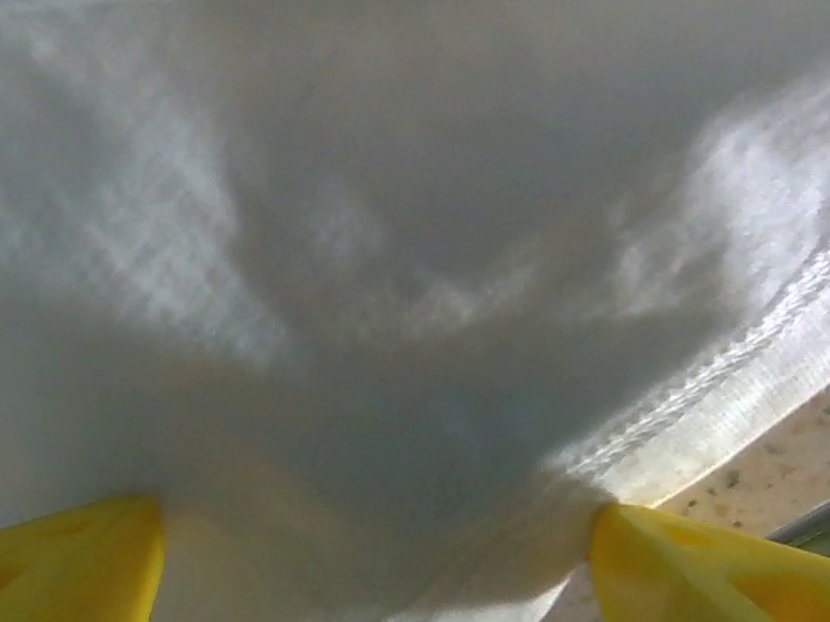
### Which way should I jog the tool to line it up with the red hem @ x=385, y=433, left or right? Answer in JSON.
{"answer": null}

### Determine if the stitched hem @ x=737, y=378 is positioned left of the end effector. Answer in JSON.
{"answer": false}

